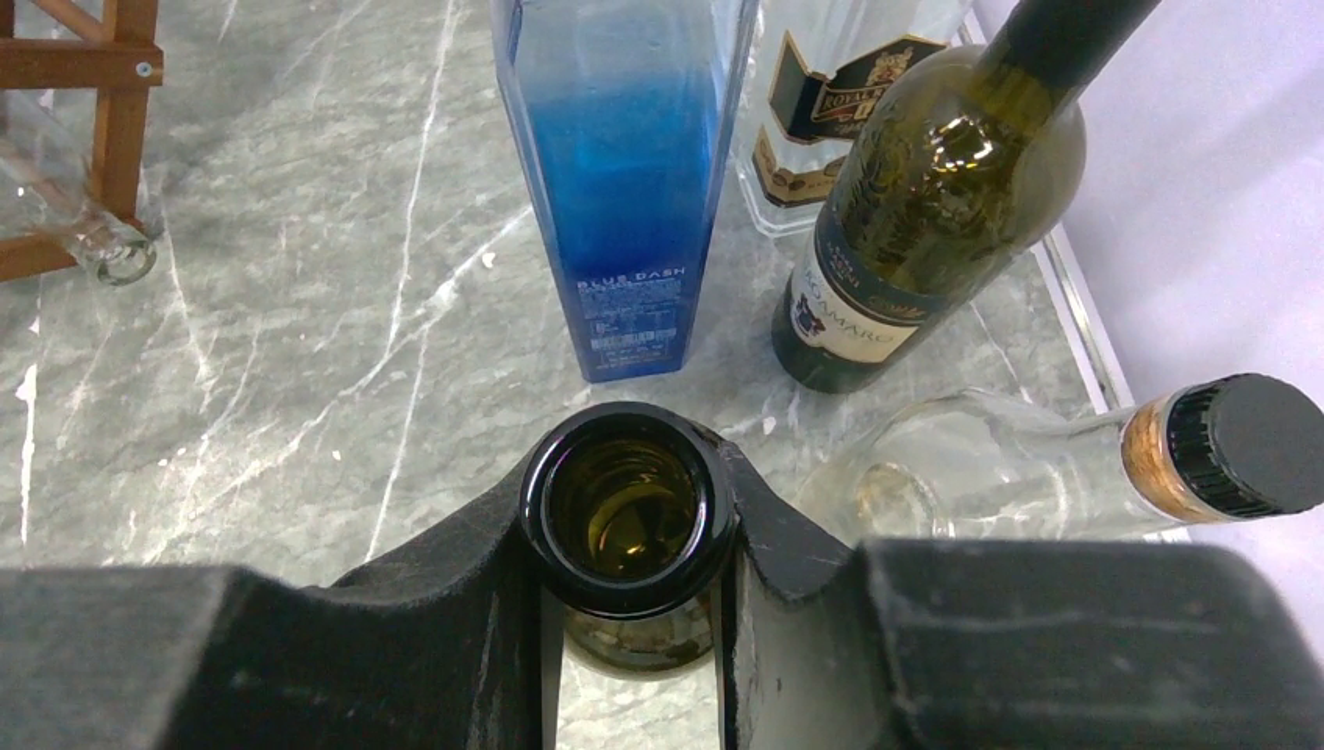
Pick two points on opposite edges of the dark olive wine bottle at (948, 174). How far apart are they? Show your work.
Physical size ~ 6.9 cm
Opposite edges: (865, 127), (1046, 229)
Apparent size = sqrt((1046 - 865)**2 + (229 - 127)**2) = 208 px
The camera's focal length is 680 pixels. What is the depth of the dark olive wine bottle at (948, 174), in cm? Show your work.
Depth = focal length * physical size / apparent size = 680 * 6.9 / 208 = 22.6 cm
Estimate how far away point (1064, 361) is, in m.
0.41
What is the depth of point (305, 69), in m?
0.45
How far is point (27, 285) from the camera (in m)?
0.39
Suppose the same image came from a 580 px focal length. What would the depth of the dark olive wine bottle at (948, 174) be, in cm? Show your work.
Depth = focal length * physical size / apparent size = 580 * 6.9 / 208 = 19.2 cm
